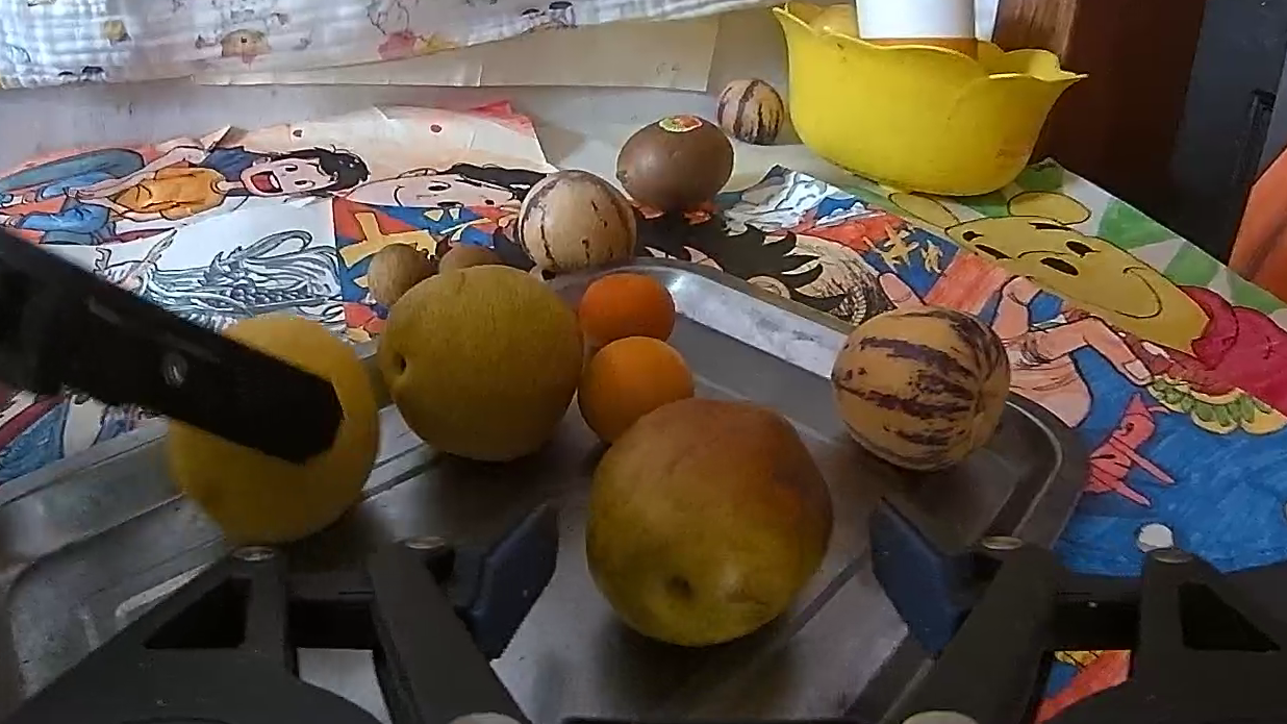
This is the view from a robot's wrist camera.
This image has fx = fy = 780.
**Question:** Which side of the striped round fruit at (922,381), right or left from the camera's view, is nearer to the yellow-green fruit at (482,348) for a hand to reach in?
(A) left
(B) right
**Answer:** A

**Question:** If the yellow-green fruit at (482,348) should be pushed toward the striped round fruit at (922,381), do the fingers go on its right or left side in the camera image?
(A) left
(B) right
**Answer:** A

